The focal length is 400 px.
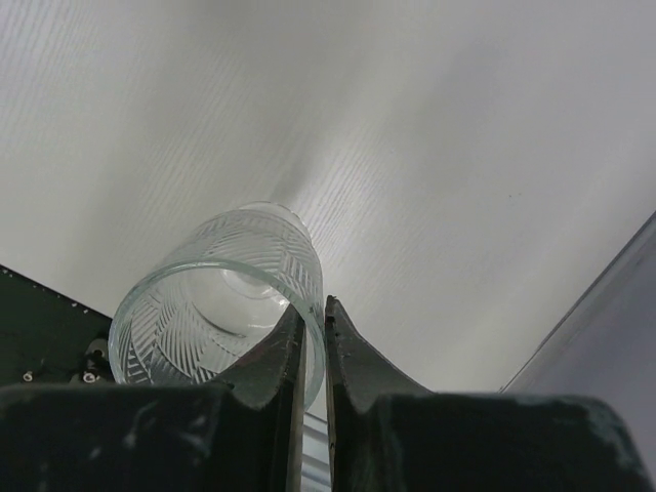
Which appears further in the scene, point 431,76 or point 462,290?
point 462,290

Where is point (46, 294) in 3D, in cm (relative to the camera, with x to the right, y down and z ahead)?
(-22.2, 3.6, 31.3)

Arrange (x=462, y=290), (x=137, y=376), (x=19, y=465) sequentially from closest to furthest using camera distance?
(x=19, y=465) < (x=137, y=376) < (x=462, y=290)

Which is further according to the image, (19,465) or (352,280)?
(352,280)

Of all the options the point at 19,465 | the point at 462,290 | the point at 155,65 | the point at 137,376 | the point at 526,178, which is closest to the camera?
the point at 19,465

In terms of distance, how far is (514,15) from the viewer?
0.27m

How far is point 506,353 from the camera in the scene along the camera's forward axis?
363 millimetres

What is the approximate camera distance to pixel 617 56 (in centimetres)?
28.5

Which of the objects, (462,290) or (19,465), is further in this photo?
(462,290)

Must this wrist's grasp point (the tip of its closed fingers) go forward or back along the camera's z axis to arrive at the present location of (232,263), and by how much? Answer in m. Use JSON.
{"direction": "back", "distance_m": 0.029}

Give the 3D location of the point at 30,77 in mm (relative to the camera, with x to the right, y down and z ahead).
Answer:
(-198, -115, 264)

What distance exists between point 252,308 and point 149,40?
0.661 feet

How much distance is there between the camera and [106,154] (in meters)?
0.28

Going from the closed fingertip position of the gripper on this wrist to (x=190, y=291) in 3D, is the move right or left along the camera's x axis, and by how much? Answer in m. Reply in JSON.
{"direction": "left", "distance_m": 0.051}

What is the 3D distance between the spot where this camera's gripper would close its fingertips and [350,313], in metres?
0.19

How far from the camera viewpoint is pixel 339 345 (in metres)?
0.10

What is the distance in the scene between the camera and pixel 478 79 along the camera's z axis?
0.931 feet

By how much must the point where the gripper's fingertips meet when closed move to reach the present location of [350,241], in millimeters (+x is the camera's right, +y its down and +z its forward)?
(21, -27, 168)

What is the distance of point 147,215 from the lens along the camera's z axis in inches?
11.78

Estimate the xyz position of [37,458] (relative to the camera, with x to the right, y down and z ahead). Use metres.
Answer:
(-0.022, 0.016, 0.030)

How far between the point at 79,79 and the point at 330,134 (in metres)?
0.17

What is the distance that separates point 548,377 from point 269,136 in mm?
334

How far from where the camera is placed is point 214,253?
126 millimetres

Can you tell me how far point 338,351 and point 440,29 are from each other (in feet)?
0.85

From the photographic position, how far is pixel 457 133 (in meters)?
0.29

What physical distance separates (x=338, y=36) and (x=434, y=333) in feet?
0.81

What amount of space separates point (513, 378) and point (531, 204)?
0.548 ft
